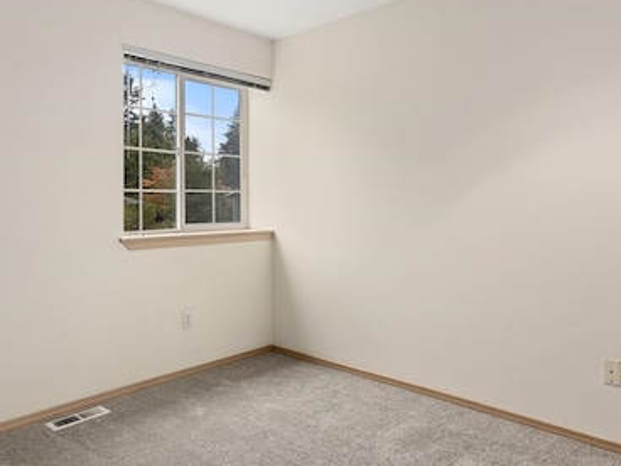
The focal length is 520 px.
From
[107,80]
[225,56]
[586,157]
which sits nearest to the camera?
[586,157]

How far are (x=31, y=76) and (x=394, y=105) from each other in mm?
2014

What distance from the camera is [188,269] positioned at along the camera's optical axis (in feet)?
11.3

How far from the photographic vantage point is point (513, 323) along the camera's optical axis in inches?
104

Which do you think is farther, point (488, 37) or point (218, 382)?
point (218, 382)

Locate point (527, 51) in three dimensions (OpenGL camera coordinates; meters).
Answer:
(1.10, 0.92, -2.51)

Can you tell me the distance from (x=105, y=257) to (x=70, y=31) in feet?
4.20

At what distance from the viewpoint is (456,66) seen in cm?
280

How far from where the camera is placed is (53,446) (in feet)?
8.28

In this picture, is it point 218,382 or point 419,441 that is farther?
point 218,382

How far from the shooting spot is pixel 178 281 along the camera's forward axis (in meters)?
3.41

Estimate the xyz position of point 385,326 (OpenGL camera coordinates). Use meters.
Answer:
(0.48, -0.58, -3.27)

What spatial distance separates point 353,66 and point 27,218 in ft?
6.91

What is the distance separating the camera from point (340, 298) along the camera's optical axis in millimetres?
3535

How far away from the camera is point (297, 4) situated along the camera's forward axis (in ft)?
10.3

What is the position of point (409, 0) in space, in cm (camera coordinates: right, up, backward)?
(60, 140, -300)

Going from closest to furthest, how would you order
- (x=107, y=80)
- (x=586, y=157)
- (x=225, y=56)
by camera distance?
1. (x=586, y=157)
2. (x=107, y=80)
3. (x=225, y=56)

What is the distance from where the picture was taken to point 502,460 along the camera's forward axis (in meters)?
2.28

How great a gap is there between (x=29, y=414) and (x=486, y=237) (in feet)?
8.42

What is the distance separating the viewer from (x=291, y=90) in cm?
375

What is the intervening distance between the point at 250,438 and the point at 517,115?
2.08 meters

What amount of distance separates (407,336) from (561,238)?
111cm

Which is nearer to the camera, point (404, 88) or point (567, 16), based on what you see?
point (567, 16)
